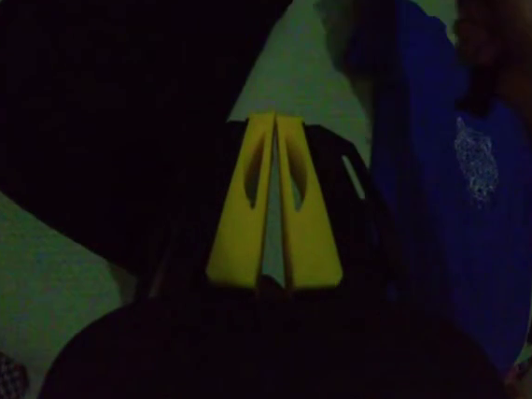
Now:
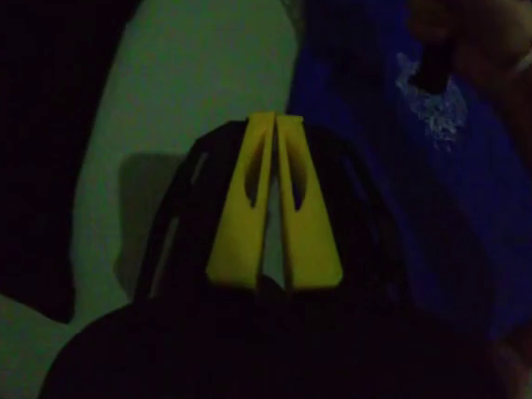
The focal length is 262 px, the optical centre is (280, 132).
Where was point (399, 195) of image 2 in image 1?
[439, 234]
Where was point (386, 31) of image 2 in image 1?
[453, 97]
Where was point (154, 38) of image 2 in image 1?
[288, 49]
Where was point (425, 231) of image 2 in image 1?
[450, 269]
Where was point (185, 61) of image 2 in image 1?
[311, 77]
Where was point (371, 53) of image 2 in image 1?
[440, 113]
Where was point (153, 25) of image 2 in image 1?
[288, 37]
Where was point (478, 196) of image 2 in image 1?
[491, 253]
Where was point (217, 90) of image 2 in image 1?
[332, 110]
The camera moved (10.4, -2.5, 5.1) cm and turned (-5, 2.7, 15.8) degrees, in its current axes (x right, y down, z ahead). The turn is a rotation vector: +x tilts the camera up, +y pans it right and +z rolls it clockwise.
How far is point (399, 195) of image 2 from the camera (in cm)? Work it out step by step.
In image 1: (439, 234)
Lens distortion: too large to triangulate
Depth: about 31.3 cm
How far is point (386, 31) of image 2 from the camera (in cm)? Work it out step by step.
In image 1: (453, 97)
Lens distortion: too large to triangulate
Depth: about 39.9 cm
